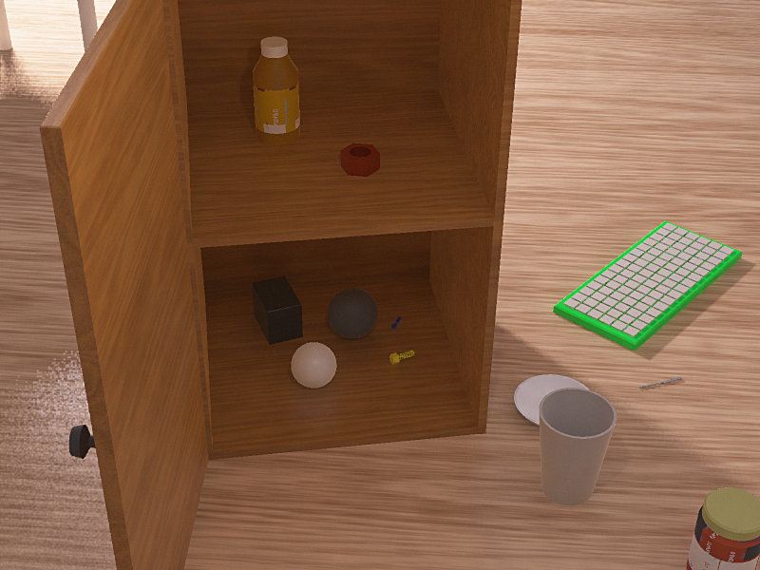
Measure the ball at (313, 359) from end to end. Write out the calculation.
True span ≈ 5.5 cm
Edges: (313, 342), (313, 387)
Span in pixels = 387 - 342 = 45 px
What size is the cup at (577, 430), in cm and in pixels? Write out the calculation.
True span ≈ 13.0 cm
Edges: (577, 388), (577, 503)
Span in pixels = 503 - 388 = 115 px
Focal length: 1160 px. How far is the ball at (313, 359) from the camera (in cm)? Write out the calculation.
Depth = focal length × true span / span in pixels = 1160 × 5.5 / 45 = 141.8 cm
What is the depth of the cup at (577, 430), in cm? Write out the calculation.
Depth = focal length × true span / span in pixels = 1160 × 13.0 / 115 = 131.1 cm
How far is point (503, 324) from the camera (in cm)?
158.4
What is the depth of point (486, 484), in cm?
133.3
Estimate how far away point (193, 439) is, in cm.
125.4
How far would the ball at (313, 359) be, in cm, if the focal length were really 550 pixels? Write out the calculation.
Depth = focal length × true span / span in pixels = 550 × 5.5 / 45 = 67.2 cm
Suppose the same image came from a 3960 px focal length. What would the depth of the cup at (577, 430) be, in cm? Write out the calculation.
Depth = focal length × true span / span in pixels = 3960 × 13.0 / 115 = 447.7 cm
